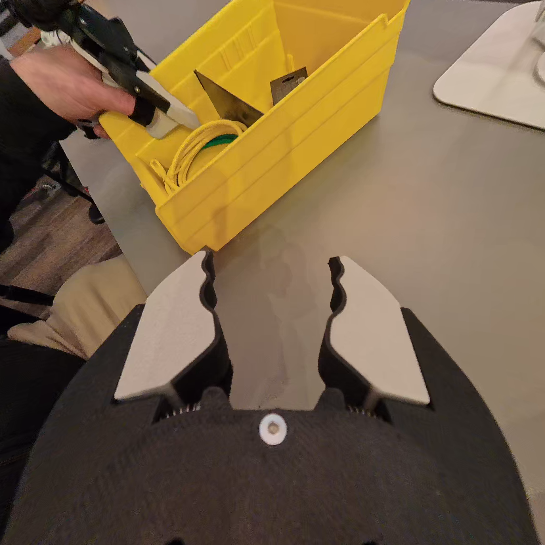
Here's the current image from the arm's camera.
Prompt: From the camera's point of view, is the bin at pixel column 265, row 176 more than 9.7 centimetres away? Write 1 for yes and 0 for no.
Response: 1

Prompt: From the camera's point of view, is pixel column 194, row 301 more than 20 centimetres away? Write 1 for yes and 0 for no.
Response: 0

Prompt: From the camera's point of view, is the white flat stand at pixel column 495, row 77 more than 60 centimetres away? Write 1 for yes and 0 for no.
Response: 0

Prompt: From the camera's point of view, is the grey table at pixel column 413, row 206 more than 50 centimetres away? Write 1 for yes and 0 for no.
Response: 0

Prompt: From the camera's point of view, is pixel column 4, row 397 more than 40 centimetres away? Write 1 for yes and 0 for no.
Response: 0

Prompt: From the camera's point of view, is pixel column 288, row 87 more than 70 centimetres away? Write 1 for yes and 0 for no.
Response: 0

